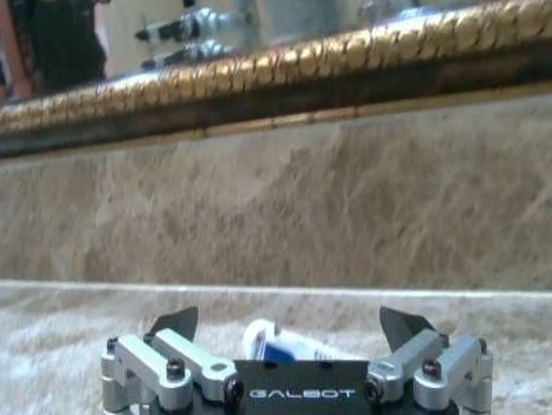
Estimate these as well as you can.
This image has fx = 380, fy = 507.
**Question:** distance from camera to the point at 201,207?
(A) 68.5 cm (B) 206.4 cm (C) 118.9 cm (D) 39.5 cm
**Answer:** D

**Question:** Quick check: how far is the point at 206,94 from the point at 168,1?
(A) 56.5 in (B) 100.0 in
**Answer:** B

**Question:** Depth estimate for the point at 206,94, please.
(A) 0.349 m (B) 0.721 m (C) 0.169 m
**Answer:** A

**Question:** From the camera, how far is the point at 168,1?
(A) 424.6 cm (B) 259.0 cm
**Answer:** B

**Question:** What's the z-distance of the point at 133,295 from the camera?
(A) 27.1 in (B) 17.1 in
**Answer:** B

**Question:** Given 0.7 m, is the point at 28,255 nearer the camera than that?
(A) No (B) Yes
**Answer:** B

